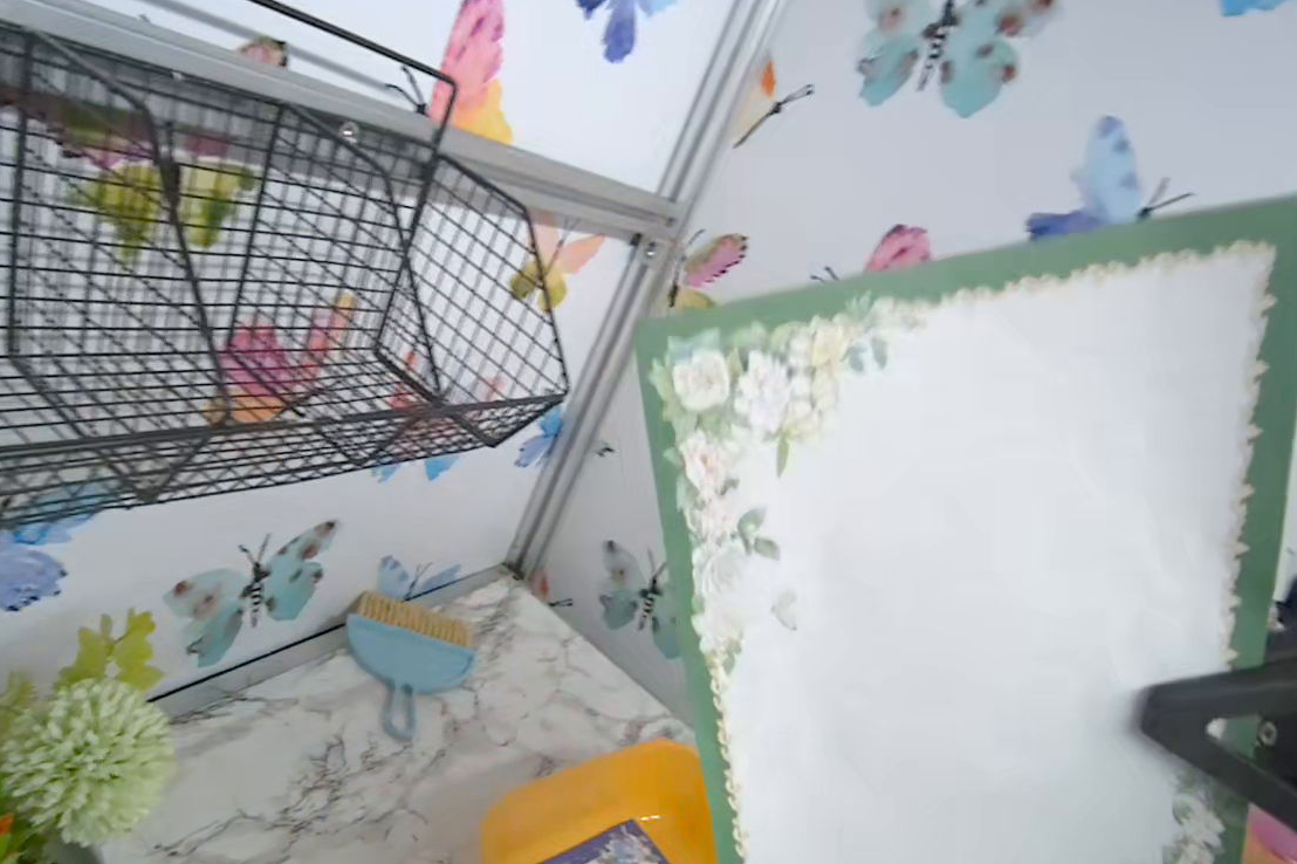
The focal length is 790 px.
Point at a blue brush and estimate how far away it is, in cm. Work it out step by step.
Pixel: (407, 644)
Endpoints: (351, 612), (439, 689)
Span in the image = sqrt((439 - 351)^2 + (689 - 612)^2) = 117 px
True span: about 10.1 cm
Depth = focal length * true span / span in the image = 790 * 10.1 / 117 = 68.2 cm
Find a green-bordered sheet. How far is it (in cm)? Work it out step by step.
Pixel: (978, 453)
Endpoints: (695, 697), (1269, 603)
Span in the image = sqrt((1269 - 695)^2 + (697 - 603)^2) = 582 px
True span: about 16.0 cm
Depth = focal length * true span / span in the image = 790 * 16.0 / 582 = 21.7 cm
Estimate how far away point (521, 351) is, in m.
0.69
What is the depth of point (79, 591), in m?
0.48
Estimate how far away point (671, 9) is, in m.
0.62
